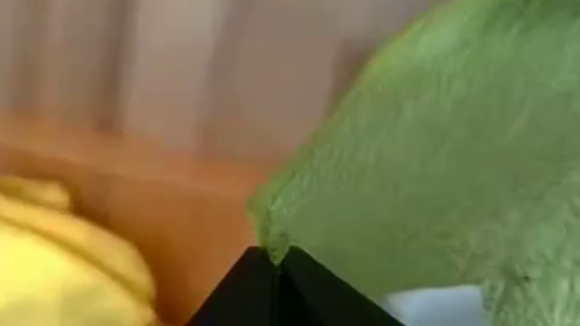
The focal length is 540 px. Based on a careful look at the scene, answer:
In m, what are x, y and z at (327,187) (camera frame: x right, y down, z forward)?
(0.013, 0.009, 0.195)

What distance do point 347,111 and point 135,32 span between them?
93 millimetres

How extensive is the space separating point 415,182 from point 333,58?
0.052 meters

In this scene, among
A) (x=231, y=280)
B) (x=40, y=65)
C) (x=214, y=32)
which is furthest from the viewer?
(x=40, y=65)

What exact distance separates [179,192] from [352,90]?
0.082 metres

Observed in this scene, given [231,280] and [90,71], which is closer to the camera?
[231,280]

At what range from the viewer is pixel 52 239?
22.2 centimetres

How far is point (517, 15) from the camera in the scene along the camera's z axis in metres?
0.179

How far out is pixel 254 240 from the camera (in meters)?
0.215

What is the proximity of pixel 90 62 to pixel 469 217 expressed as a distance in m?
0.162

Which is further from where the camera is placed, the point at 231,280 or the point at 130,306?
the point at 130,306

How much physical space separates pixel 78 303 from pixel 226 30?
0.424ft

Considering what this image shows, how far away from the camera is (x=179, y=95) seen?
0.705 feet

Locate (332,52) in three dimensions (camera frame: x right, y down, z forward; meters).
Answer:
(0.014, -0.040, 0.197)

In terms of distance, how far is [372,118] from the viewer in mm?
193

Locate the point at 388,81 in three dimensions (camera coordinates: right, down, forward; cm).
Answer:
(3.3, -2.8, 19.2)

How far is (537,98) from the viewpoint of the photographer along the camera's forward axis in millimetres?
180

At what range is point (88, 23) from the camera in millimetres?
222

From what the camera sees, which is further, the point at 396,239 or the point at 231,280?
the point at 396,239

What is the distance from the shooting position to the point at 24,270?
0.223 m

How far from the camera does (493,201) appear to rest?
183 mm

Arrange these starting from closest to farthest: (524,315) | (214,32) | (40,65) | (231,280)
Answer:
(231,280) < (524,315) < (214,32) < (40,65)
